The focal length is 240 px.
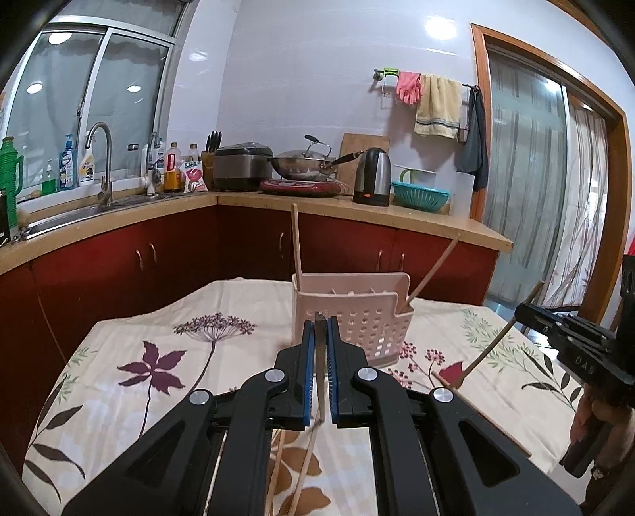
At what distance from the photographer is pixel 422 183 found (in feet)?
3.237

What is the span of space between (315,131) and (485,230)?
103.7cm

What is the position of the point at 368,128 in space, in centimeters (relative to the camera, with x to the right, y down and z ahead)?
(26.8, -75.1, 115.3)

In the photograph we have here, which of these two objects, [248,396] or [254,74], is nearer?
[248,396]

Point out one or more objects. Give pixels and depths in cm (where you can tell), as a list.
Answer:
- kettle (373, 177): 85.1 cm
- pink perforated utensil basket (357, 318): 31.7 cm
- wooden chopstick (318, 377)
- table (118, 357): 29.2 cm
- red-cabinet counter (158, 206): 65.0 cm

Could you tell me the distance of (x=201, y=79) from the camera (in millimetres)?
1118

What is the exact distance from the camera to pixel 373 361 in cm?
36.3

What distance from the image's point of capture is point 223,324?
45.0 cm

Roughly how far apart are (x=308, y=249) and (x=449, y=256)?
487mm

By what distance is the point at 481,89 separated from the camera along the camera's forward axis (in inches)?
32.14

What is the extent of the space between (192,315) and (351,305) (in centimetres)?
37.3

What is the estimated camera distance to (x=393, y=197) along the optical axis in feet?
3.636

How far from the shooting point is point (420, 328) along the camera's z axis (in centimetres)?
48.6

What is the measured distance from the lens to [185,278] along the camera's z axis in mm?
842

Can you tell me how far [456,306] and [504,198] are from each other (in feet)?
3.856

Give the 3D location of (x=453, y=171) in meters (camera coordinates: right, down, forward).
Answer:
(0.707, -0.503, 1.075)

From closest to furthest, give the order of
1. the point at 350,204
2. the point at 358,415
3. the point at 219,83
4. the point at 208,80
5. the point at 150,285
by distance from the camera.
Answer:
the point at 358,415 → the point at 150,285 → the point at 350,204 → the point at 208,80 → the point at 219,83

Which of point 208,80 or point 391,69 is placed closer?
point 391,69
